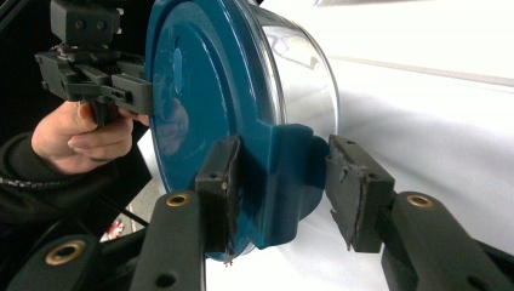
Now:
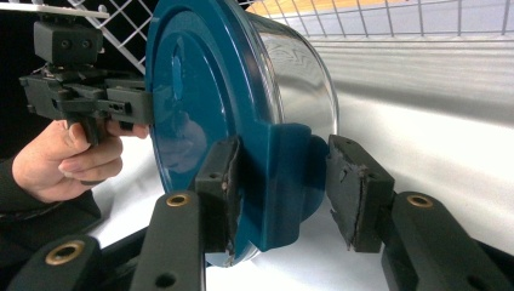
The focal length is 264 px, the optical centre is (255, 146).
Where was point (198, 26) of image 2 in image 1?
moved
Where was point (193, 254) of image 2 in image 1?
on the gripper
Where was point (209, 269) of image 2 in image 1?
hidden
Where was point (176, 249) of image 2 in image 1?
on the gripper
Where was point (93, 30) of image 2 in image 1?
moved
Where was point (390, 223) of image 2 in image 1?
on the gripper
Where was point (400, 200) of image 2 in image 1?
on the gripper
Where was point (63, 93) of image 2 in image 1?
moved
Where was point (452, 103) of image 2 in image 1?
out of view
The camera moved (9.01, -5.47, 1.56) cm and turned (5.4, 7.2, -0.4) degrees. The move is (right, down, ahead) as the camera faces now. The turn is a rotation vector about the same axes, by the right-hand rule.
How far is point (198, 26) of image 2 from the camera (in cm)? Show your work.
Match in image 1: it moved, so can't triangulate
Depth ≈ 11.2 cm
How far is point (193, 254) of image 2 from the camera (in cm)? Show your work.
Match in image 1: it moves with the camera, so can't triangulate
Depth ≈ 5.1 cm
